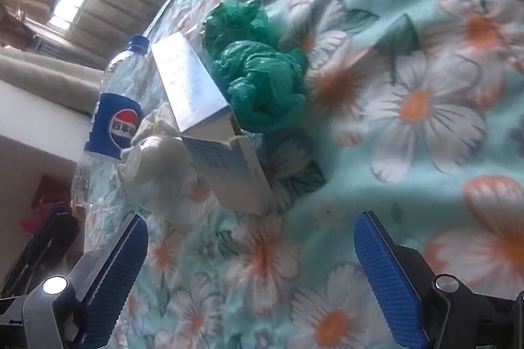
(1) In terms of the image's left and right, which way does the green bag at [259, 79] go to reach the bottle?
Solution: Left.
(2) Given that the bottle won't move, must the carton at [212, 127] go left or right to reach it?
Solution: Left.
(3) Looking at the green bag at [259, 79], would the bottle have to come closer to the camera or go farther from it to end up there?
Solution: Closer.
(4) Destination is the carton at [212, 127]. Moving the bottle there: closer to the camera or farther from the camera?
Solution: Closer.
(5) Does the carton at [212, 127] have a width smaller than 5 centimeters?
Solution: Yes.
